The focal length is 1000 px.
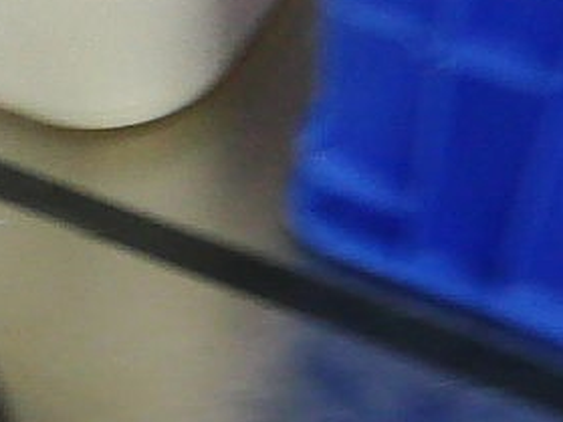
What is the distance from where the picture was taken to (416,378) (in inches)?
11.15

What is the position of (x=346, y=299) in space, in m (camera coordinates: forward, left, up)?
(0.300, -0.020, -0.027)

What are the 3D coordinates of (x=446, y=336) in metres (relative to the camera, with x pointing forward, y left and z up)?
(0.292, -0.049, -0.037)

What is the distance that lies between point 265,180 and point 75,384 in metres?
0.095

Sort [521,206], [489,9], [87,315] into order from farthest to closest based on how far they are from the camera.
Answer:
[87,315] → [521,206] → [489,9]

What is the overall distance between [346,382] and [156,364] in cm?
5.5

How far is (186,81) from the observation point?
1.121 ft

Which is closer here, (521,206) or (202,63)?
(521,206)

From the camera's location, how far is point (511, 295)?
11.24 inches

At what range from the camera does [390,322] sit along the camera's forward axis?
0.295m

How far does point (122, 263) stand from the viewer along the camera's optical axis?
1.014 ft

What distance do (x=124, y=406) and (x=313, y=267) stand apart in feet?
0.239

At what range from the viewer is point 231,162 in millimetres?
337

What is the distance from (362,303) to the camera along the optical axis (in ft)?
0.981

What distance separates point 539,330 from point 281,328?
0.075 metres

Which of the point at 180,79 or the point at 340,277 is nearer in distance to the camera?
the point at 340,277

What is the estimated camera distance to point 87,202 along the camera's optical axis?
32.6 centimetres

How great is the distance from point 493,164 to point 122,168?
0.132m

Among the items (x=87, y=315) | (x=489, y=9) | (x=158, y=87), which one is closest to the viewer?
(x=489, y=9)

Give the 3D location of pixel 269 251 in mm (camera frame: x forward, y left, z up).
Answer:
(312, 4, -13)

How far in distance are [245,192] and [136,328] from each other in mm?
62

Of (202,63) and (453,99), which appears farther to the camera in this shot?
(202,63)

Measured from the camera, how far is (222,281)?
0.304 metres
